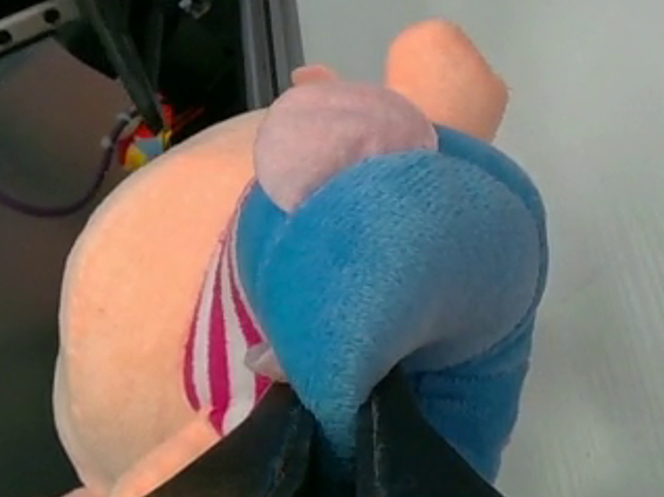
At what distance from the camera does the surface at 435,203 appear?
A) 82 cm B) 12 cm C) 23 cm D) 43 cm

B

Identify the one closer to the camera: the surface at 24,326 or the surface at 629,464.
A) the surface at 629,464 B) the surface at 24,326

A

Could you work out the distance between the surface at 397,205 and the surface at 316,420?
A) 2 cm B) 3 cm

B

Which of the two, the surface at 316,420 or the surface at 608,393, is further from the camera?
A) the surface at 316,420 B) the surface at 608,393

B

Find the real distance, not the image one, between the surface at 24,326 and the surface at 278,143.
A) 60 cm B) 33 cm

A

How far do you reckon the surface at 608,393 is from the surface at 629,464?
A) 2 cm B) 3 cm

B

